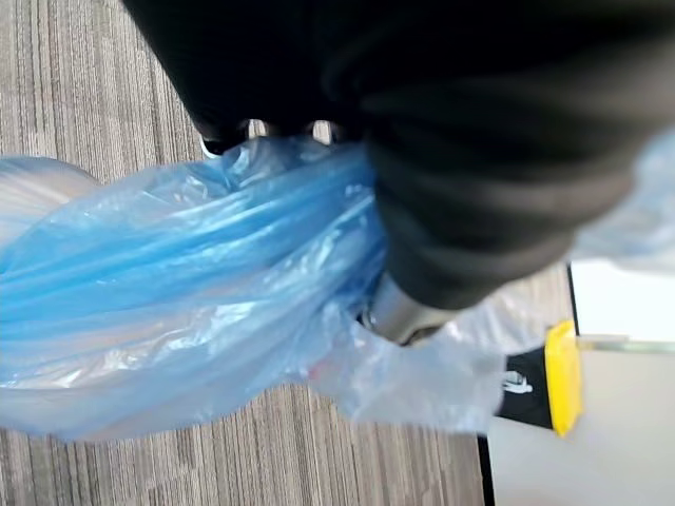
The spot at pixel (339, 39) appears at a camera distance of 54 millimetres.
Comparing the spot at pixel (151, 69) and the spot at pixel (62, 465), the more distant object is the spot at pixel (151, 69).
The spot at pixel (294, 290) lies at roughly 105 millimetres from the camera.
